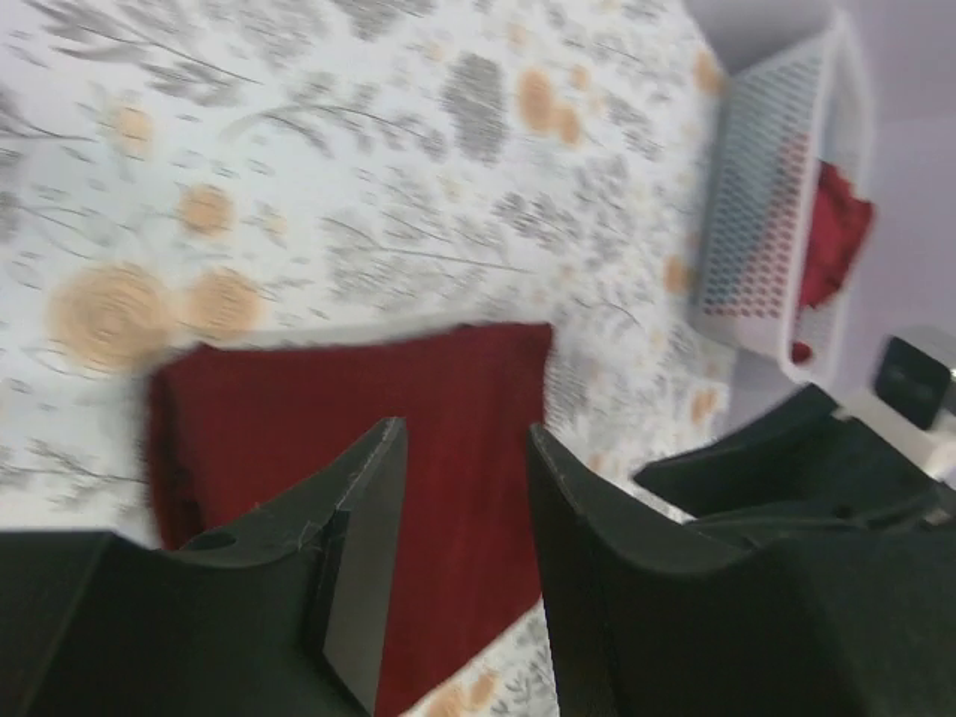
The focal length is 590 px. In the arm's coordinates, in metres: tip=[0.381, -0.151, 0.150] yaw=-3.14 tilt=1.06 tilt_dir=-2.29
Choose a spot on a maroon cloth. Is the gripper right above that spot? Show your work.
Maroon cloth: at (244, 421)
Where the gripper would land: (228, 377)
Gap right in the picture ≈ 0.004 m
Gap up in the picture ≈ -0.018 m
Picture right, in the arm's axes = (cos(yaw), sin(yaw)) = (cos(-3.14), sin(-3.14)) = (-1.000, -0.002)
Picture up, in the arm's axes = (-sin(yaw), cos(yaw)) = (0.002, -1.000)
Move = gap right × picture right + gap up × picture up = 0.004 × (-1.000, -0.002) + (-0.018) × (0.002, -1.000) = (-0.004, 0.018) m
Target = tip + move = (0.381, -0.151) + (-0.004, 0.018) = (0.377, -0.133) m
Length of the move = √((-0.004)² + 0.018²) = 0.018 m
Lined up (within 0.02 m)? 0.018 < 0.02, so yes
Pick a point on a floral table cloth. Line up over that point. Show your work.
Floral table cloth: at (230, 171)
Where the gripper would land: (228, 377)
Gap right in the picture ≈ 0.015 m
Gap up in the picture ≈ 0.081 m
Picture right, in the arm's axes = (cos(yaw), sin(yaw)) = (cos(-3.14), sin(-3.14)) = (-1.000, -0.002)
Picture up, in the arm's axes = (-sin(yaw), cos(yaw)) = (0.002, -1.000)
Move = gap right × picture right + gap up × picture up = 0.015 × (-1.000, -0.002) + 0.081 × (0.002, -1.000) = (-0.015, -0.081) m
Target = tip + move = (0.381, -0.151) + (-0.015, -0.081) = (0.366, -0.232) m
Length of the move = √((-0.015)² + (-0.081)²) = 0.082 m
Lined up already (within 0.02 m)? 0.082 ≥ 0.02, so no
